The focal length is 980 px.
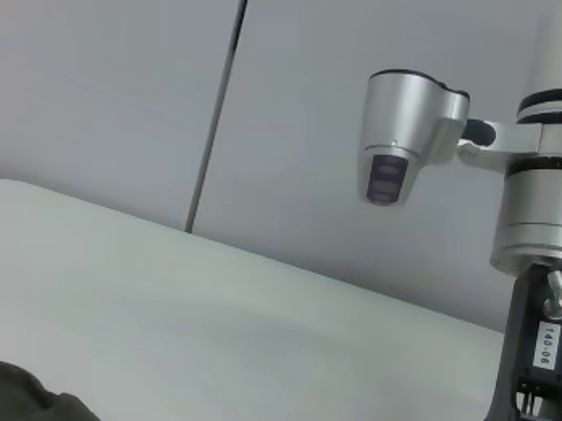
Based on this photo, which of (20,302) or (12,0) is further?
(12,0)

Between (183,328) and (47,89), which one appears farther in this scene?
(47,89)

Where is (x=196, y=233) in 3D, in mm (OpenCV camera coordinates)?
(-73, 20, 853)

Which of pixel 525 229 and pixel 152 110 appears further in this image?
pixel 152 110

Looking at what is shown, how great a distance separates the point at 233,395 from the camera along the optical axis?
594mm

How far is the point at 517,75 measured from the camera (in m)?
0.777

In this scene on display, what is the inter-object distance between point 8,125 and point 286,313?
1.029 ft

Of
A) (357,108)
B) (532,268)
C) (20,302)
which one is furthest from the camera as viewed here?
(357,108)

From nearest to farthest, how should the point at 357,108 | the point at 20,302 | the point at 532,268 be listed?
the point at 532,268 → the point at 20,302 → the point at 357,108

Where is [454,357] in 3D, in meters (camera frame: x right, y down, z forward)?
(0.127, 0.109, 0.741)

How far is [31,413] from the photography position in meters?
0.506

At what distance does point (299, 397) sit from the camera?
61.5 centimetres

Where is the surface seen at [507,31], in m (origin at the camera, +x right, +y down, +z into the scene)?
(0.169, -0.135, 0.769)

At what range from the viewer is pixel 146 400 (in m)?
0.560

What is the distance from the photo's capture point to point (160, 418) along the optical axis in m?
0.546

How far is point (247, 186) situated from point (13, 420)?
378mm

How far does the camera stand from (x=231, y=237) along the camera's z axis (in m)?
0.849

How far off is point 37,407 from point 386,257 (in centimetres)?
39.0

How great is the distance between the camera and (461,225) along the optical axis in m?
0.815

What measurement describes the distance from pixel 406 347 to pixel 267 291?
114 millimetres

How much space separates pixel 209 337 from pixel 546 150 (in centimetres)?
27.3

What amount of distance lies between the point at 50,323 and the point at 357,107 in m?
0.318

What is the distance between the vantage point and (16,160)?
865 mm
